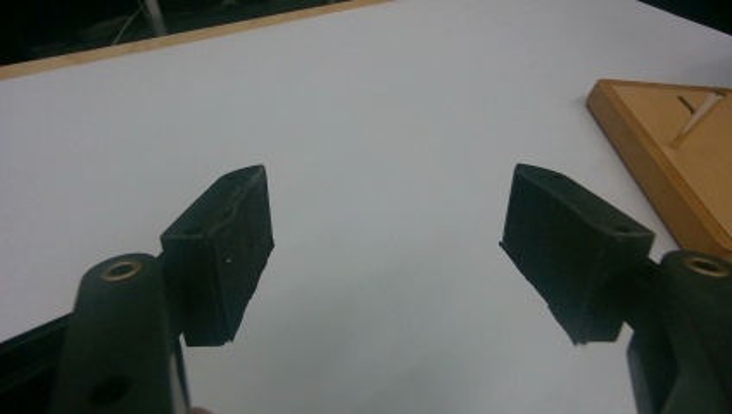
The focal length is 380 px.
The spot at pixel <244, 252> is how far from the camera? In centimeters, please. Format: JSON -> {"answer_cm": 8.7}
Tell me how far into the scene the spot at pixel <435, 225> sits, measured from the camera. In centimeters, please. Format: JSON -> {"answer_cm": 23.3}
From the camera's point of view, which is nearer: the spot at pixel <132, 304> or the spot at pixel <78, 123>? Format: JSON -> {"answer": "spot at pixel <132, 304>"}
